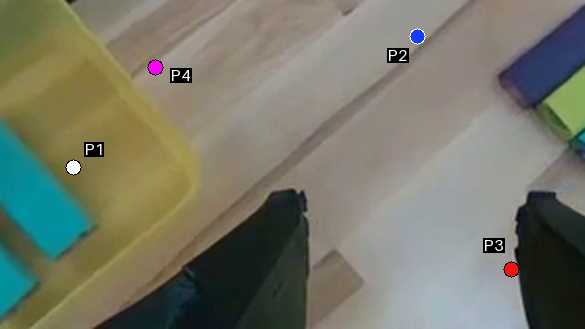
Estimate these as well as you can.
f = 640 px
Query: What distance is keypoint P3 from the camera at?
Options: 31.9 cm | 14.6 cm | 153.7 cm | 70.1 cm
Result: 31.9 cm
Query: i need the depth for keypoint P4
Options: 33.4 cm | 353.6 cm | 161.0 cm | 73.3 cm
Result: 33.4 cm
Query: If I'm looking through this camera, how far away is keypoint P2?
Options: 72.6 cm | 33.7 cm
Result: 33.7 cm
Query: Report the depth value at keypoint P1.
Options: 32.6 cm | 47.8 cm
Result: 32.6 cm
